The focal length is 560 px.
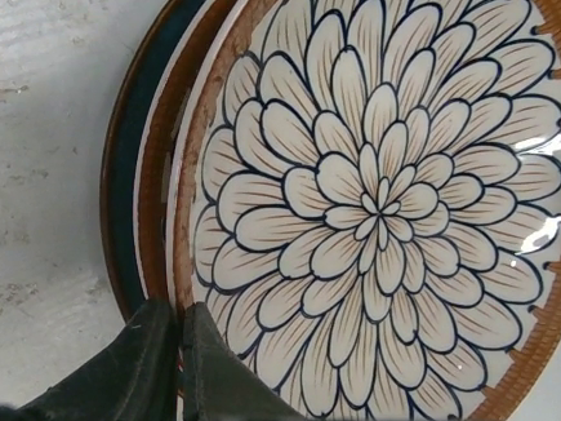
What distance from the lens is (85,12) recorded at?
19.5cm

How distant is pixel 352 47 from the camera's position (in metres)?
0.202

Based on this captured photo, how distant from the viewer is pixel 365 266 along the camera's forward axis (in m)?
0.225

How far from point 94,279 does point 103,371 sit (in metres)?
0.132

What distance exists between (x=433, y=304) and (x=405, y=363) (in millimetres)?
28

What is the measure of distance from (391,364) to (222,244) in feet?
0.301

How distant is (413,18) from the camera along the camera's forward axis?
211 millimetres

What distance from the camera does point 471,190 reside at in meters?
0.246

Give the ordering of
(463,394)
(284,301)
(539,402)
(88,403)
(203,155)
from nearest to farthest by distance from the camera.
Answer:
(88,403), (203,155), (284,301), (463,394), (539,402)

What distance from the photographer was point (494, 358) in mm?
245

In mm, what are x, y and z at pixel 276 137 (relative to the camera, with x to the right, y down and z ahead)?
(-2, -25, 193)

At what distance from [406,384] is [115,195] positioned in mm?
140

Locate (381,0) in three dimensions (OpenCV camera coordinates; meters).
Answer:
(0.033, -0.071, 0.200)

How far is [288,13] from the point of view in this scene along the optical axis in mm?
183

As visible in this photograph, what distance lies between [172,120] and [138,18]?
0.250 ft

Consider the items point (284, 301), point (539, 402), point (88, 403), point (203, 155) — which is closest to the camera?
point (88, 403)

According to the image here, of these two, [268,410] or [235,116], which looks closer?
[268,410]

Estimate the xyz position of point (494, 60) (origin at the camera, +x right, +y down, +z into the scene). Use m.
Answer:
(0.081, -0.057, 0.233)

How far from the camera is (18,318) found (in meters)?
0.202

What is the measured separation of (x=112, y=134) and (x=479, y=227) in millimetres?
157

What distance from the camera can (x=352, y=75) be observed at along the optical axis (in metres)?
0.205

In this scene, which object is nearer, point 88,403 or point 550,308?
point 88,403
